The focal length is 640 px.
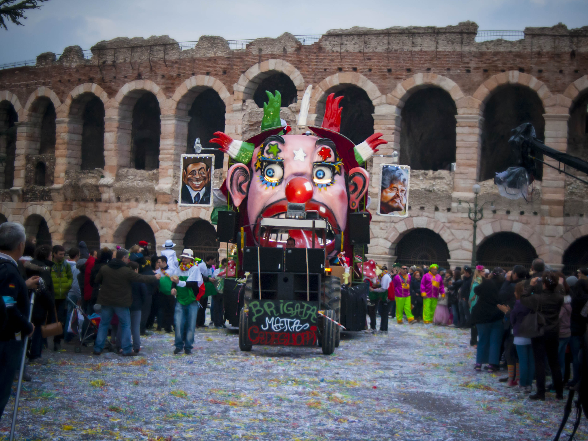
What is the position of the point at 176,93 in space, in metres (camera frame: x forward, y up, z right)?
(24.13, 4.77, -4.42)

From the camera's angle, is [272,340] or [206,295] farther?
[206,295]

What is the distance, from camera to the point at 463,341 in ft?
41.9

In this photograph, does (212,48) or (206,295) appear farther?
(212,48)

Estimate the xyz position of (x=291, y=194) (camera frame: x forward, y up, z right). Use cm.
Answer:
(1145, 46, -5)

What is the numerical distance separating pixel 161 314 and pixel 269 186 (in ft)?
11.3

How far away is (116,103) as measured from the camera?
24989mm

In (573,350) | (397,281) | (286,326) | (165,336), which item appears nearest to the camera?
(573,350)

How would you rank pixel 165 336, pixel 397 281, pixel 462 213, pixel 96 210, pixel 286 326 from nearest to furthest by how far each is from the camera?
pixel 286 326, pixel 165 336, pixel 397 281, pixel 462 213, pixel 96 210

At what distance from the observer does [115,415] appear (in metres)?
6.18

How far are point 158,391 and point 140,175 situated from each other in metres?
18.5

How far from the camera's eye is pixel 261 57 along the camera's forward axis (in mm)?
23225

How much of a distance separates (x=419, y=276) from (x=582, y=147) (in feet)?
29.5

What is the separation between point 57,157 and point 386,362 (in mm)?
20216

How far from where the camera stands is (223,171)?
23.3 m

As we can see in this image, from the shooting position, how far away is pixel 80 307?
32.4 ft

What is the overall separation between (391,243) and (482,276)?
399 inches

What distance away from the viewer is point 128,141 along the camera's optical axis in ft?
83.4

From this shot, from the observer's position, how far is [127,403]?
6.68m

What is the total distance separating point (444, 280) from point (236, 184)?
21.9ft

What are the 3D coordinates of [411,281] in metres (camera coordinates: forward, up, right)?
(16.38, -1.56, 3.01)

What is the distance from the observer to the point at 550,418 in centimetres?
669

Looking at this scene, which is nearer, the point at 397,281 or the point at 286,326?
the point at 286,326
